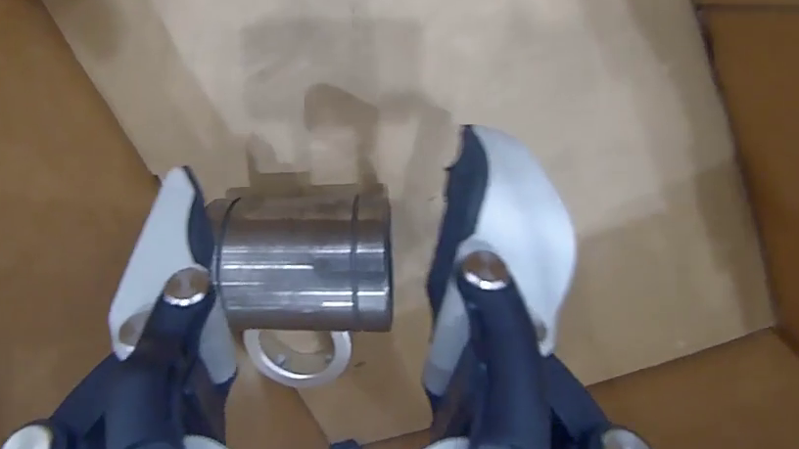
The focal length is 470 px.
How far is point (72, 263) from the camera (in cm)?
15.9
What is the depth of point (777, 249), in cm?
15.6
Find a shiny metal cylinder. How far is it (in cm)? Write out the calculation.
Pixel: (294, 260)
Edges: (299, 194), (303, 329)
Span in the image = √((303 − 299)² + (329 − 194)²) = 135 px
True span ≈ 4.7 cm
Distance = focal length × true span / span in the image = 470 × 4.7 / 135 = 16.4 cm
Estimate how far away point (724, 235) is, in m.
0.175
